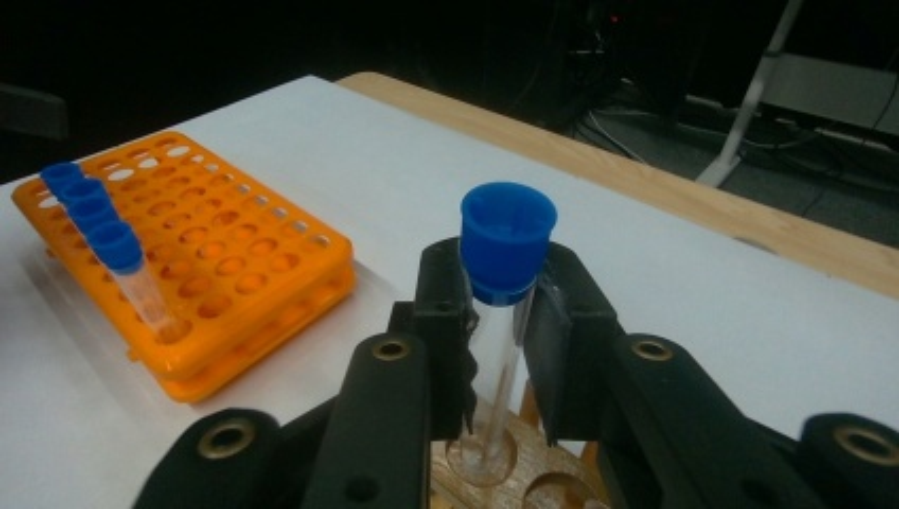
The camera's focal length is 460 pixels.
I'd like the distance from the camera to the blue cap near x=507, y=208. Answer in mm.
71 mm
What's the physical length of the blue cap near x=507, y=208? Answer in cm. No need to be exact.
2 cm
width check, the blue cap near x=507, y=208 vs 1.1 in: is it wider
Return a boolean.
false
